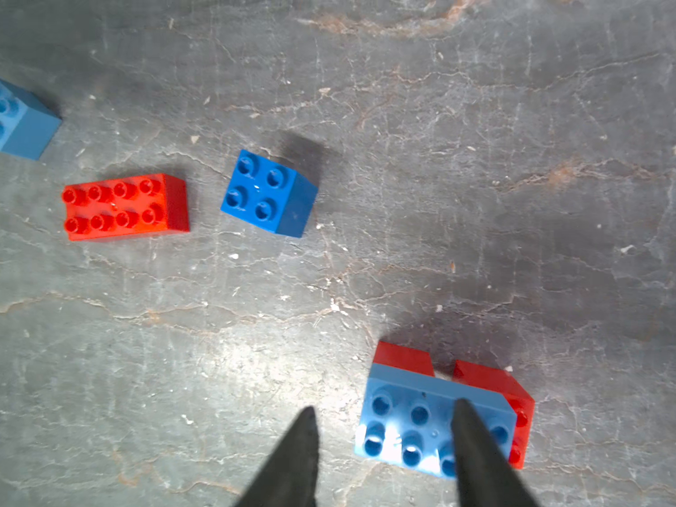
required TCP move to reach the blue four-stud brick at <271, 194>: Left by 5.8 centimetres, up by 4.7 centimetres and forward by 8.8 centimetres.
lateral correction for the long blue studded plastic brick at <408, 405>: Right.
